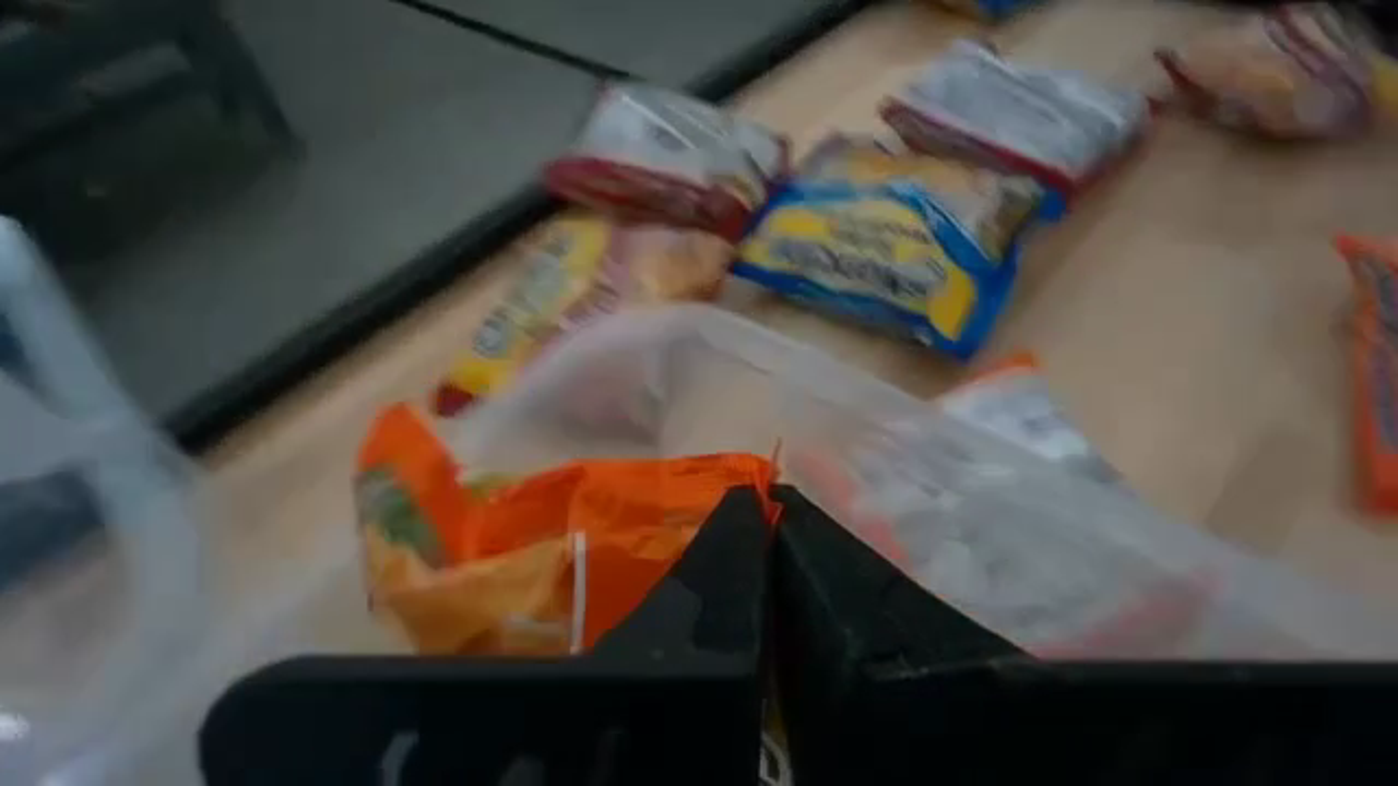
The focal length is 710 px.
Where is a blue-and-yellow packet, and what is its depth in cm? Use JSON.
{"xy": [885, 236], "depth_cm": 34.8}
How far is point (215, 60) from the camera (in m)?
2.256
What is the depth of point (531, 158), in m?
2.268
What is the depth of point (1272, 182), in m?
0.394
